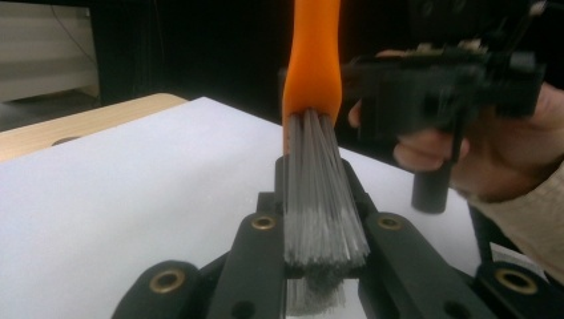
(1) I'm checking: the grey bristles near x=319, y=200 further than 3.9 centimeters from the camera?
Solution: yes
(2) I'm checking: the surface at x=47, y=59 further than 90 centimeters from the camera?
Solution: yes
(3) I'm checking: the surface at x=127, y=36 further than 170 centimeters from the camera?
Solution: no
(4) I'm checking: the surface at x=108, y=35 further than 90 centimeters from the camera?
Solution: yes
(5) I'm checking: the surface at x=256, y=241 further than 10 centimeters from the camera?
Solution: no
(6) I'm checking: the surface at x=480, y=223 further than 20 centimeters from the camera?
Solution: yes
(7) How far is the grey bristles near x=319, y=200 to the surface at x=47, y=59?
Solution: about 159.4 centimeters
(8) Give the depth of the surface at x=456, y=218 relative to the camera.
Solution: about 38.5 centimeters
